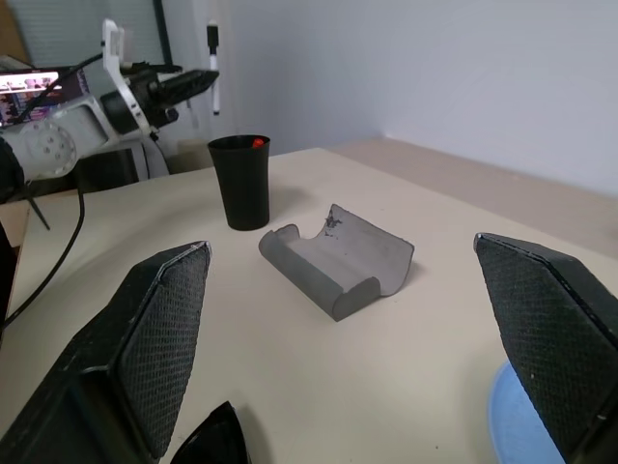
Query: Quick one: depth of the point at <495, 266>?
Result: 9.1 cm or so.
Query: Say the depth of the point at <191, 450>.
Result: Looks like 22.2 cm.
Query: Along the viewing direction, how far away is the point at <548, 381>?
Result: Somewhere near 7.1 cm.
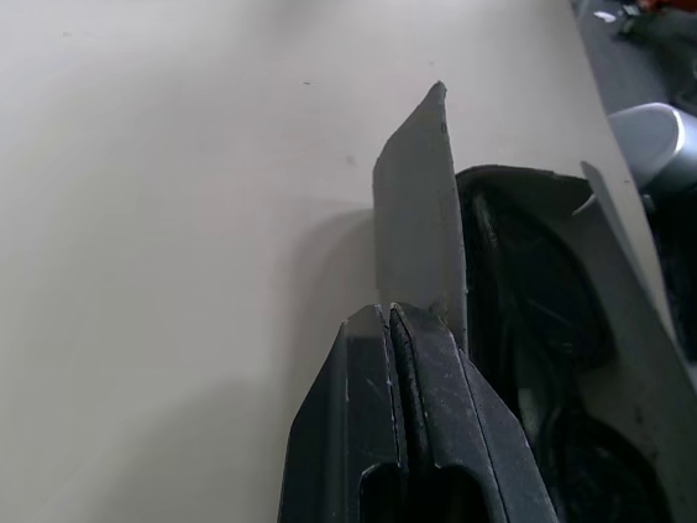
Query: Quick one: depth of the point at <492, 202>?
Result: 14.0 cm or so.
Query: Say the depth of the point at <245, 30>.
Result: Looks like 20.8 cm.
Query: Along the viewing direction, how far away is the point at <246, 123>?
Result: Somewhere near 18.0 cm.
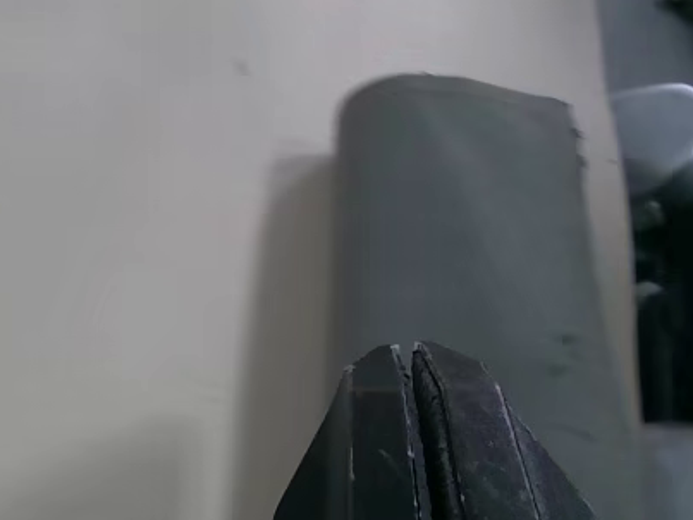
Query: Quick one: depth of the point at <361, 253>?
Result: 13.9 cm or so.
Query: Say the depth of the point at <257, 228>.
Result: Looks like 16.0 cm.
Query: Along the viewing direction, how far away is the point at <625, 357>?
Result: Somewhere near 17.5 cm.
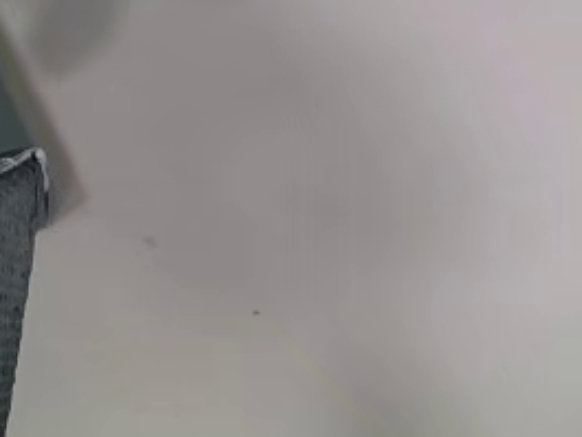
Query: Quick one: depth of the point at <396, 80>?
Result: 34.2 cm or so.
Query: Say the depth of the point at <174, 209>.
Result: Looks like 28.8 cm.
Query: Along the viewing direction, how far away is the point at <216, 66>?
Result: Somewhere near 34.5 cm.
